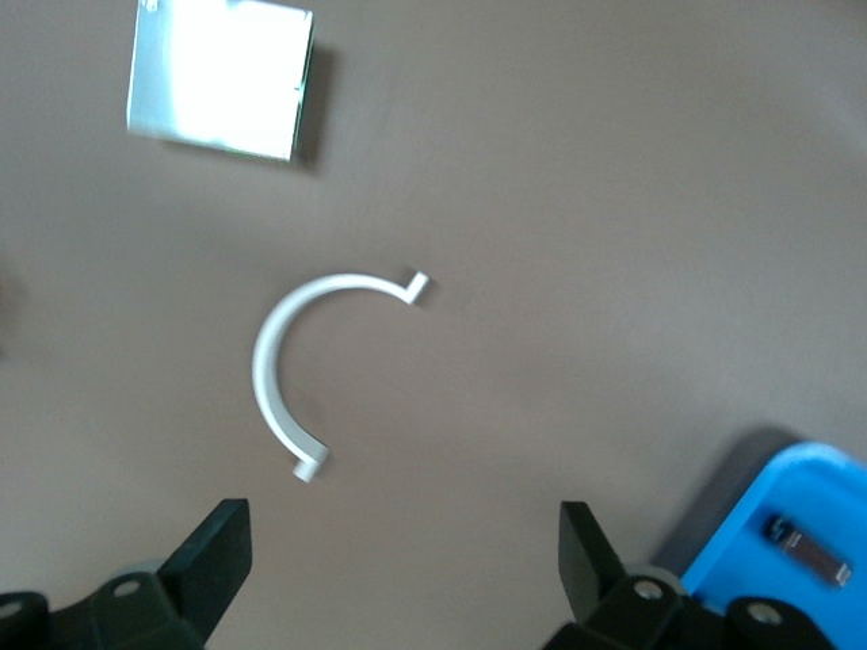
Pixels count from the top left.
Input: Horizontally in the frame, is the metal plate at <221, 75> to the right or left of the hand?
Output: Left.
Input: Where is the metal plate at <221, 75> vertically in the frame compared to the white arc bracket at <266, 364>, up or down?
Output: Up.
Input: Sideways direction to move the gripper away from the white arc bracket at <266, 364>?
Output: Right.
